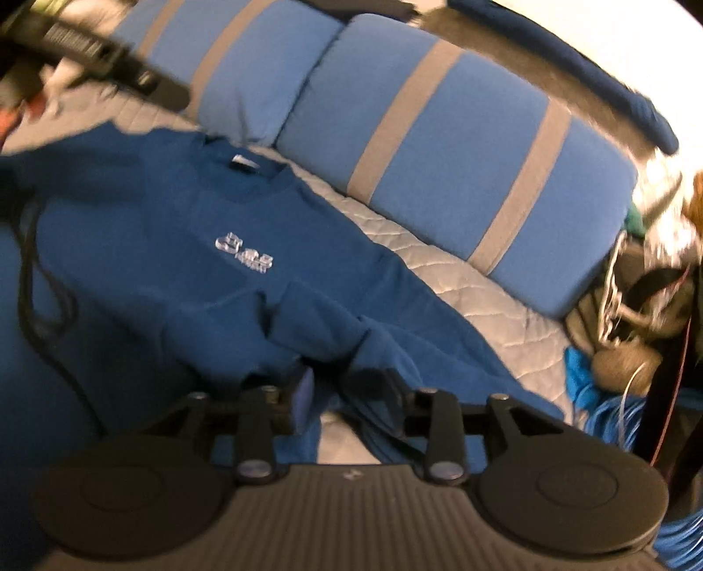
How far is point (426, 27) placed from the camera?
1.549ft

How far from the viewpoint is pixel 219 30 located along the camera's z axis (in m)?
0.435

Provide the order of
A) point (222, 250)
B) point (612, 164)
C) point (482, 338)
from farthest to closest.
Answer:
point (612, 164), point (482, 338), point (222, 250)

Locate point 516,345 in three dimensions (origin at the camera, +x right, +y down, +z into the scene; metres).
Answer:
(0.213, 0.062, 0.382)

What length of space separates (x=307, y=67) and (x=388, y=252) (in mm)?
381

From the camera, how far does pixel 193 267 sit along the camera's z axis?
0.793 ft

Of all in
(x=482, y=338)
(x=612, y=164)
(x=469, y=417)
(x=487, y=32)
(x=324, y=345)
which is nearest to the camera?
(x=469, y=417)

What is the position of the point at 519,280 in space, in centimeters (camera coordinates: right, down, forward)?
(26.3, -2.6, 46.6)

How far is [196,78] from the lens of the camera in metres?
0.471

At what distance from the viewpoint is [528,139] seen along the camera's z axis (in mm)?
400

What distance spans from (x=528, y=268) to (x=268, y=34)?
60.5cm

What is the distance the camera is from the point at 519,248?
44.8 centimetres

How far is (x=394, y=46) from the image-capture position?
1.367 feet

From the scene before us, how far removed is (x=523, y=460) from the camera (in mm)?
55

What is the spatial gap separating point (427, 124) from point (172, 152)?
36.4cm

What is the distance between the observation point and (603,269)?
1.371 ft

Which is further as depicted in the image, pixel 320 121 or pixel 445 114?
pixel 320 121

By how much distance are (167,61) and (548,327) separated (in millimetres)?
860

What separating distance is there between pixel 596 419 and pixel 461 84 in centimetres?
51.3

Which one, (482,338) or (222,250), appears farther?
(482,338)

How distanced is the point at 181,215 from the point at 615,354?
584 mm

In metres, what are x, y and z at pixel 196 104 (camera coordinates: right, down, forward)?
(-0.294, -0.369, 0.499)

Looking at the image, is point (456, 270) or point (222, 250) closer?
point (222, 250)
